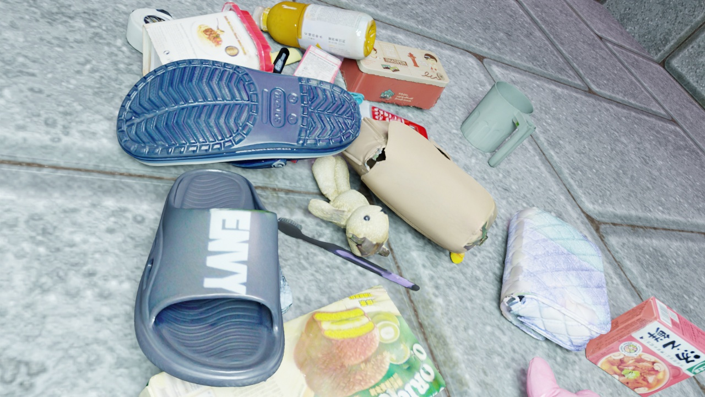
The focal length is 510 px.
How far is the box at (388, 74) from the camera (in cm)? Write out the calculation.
Opposite edges: (342, 61), (448, 83)
True span across the view ≈ 18.1 cm
Span in pixels = √((448 - 342)² + (83 - 61)²) = 108 px
Distance = focal length × true span / span in pixels = 510 × 18.1 / 108 = 85.5 cm
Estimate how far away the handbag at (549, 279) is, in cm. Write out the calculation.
Opposite edges: (557, 217), (557, 344)
True span across the view ≈ 17.4 cm
Span in pixels = 344 - 217 = 127 px
Distance = focal length × true span / span in pixels = 510 × 17.4 / 127 = 69.9 cm
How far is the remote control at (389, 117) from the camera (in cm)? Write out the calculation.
Opposite edges: (359, 106), (428, 138)
True span across the view ≈ 11.9 cm
Span in pixels = √((428 - 359)² + (138 - 106)²) = 76 px
Distance = focal length × true span / span in pixels = 510 × 11.9 / 76 = 79.9 cm
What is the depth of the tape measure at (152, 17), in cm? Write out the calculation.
Opposite edges: (164, 10), (130, 45)
True span across the view ≈ 6.3 cm
Span in pixels = √((164 - 130)² + (45 - 10)²) = 49 px
Distance = focal length × true span / span in pixels = 510 × 6.3 / 49 = 65.6 cm
